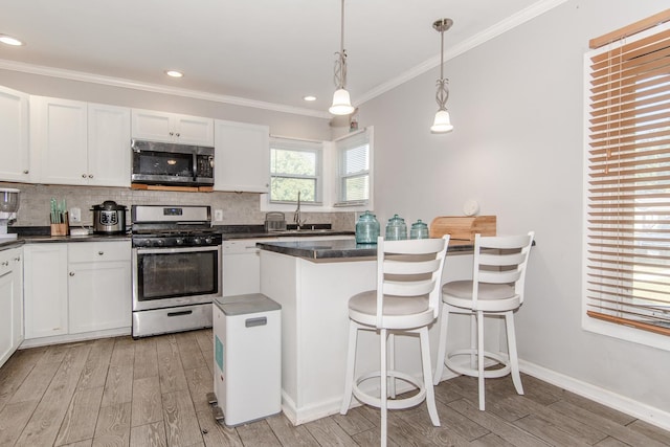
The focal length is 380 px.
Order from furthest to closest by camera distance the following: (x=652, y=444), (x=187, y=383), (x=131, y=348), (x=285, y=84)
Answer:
1. (x=285, y=84)
2. (x=131, y=348)
3. (x=187, y=383)
4. (x=652, y=444)

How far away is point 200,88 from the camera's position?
418cm

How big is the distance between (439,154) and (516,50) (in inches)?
38.5

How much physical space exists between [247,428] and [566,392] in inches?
75.6

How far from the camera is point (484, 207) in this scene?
2900 millimetres

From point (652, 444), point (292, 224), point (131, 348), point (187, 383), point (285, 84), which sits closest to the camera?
point (652, 444)

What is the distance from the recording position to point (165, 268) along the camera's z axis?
3.49 m

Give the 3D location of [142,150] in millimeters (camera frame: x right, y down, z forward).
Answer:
(-1892, -722, 3705)

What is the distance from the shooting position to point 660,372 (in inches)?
77.0

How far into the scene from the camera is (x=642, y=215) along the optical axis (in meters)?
1.99

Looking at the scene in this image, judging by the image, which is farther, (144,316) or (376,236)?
(144,316)

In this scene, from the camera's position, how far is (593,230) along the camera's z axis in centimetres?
222

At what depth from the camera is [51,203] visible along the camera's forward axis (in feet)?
11.8

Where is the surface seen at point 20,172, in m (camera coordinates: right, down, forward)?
(-2.71, -0.44, 3.24)

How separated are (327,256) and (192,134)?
9.64 ft

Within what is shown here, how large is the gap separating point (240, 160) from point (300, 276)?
8.77ft

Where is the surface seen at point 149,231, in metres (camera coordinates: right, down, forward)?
(-1.93, 0.09, 3.92)

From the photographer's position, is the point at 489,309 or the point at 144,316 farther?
the point at 144,316

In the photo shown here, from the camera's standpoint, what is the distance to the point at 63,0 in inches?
98.3

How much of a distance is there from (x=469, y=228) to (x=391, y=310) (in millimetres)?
1135

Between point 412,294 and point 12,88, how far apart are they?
13.4 feet

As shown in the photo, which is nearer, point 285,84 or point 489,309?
point 489,309

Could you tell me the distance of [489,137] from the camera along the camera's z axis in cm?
288
